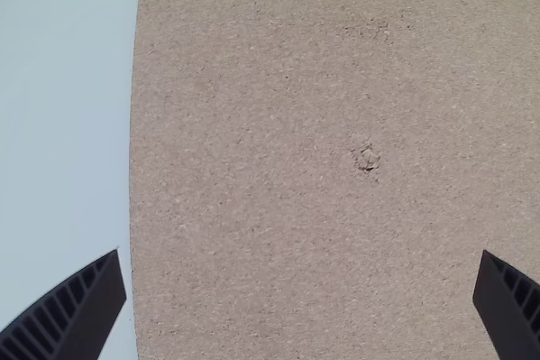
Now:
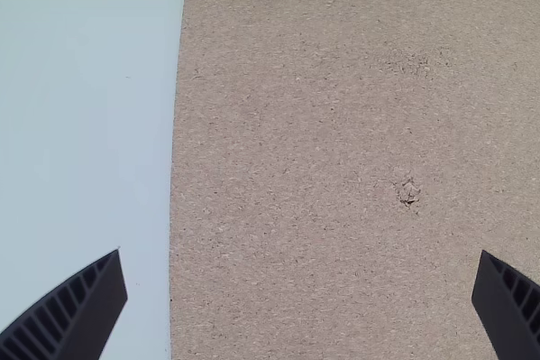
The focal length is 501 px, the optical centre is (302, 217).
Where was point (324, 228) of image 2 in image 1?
[279, 197]
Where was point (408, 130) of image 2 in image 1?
[367, 95]
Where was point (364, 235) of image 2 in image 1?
[321, 204]
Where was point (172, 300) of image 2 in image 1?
[134, 270]
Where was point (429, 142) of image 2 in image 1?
[389, 106]
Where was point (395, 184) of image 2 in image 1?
[352, 151]
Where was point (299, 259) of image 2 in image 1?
[255, 228]
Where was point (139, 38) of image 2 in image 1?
[100, 16]
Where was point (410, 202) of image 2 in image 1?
[369, 169]
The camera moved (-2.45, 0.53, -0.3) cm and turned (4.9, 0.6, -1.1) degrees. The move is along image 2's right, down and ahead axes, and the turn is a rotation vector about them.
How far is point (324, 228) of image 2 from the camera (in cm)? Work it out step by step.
Same point in image 1: (279, 197)
Lens distortion: small
Corrected for the turn = (279, 197) rotated by (-4.9, -0.6, 1.1) degrees = (274, 239)
Shift in x = 274 − 324 = -50 px
Pixels from centre = 274 − 302 = -28 px
Depth = (focal length × move right − pixels from centre × move ahead) / shift = (501 × (-2.45) − (-28) × (-0.3)) / (-50) = (-1227.45 − 8.4) / (-50) = -1235.85 / (-50) = 24.7 cm
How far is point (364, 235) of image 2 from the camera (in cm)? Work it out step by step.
Same point in image 1: (321, 204)
Lens distortion: small
Corrected for the turn = (321, 204) rotated by (-4.9, -0.6, 1.1) degrees = (316, 247)
Shift in x = 316 − 364 = -48 px
Pixels from centre = 316 − 302 = 14 px
Depth = (focal length × move right − pixels from centre × move ahead) / shift = (501 × (-2.45) − 14 × (-0.3)) / (-48) = (-1227.45 − (-4.2)) / (-48) = -1223.25 / (-48) = 25.5 cm
